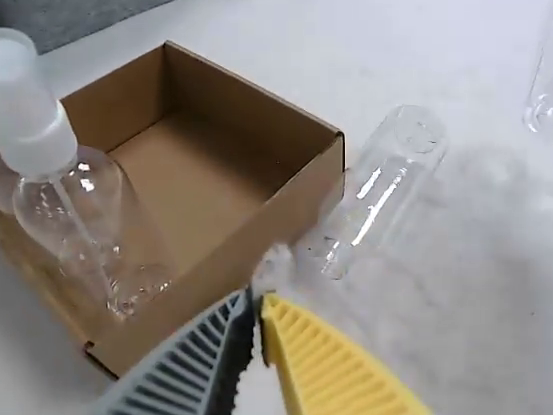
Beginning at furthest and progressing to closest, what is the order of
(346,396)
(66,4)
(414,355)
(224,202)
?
(66,4) → (224,202) → (414,355) → (346,396)

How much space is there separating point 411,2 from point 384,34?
0.062 m

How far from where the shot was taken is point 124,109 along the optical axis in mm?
349

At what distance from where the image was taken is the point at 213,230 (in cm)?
29.3

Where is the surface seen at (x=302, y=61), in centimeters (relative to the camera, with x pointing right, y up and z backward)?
(2.3, 12.7, -39.6)

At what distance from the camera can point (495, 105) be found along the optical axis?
0.326m

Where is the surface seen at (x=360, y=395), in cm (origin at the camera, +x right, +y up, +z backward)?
(1.7, -3.8, -9.0)

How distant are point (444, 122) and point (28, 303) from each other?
0.969ft

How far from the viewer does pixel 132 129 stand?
36.1 cm

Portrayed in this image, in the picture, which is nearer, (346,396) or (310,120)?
(346,396)

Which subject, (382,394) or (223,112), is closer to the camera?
(382,394)

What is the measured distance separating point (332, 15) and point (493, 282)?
30.8cm

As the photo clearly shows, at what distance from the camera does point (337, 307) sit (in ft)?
0.792

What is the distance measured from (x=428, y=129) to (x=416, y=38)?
0.411 feet

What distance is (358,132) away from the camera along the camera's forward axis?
0.326 metres

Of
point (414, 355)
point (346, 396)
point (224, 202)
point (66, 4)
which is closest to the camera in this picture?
point (346, 396)

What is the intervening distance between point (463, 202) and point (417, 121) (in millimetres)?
76

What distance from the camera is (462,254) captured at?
0.250m

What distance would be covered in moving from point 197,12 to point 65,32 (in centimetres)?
12.9

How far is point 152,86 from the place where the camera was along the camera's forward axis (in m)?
0.360

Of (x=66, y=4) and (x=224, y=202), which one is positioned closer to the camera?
(x=224, y=202)

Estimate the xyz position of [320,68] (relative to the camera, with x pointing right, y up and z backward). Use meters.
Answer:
(0.038, 0.118, -0.386)

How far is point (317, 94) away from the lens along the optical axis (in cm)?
36.3
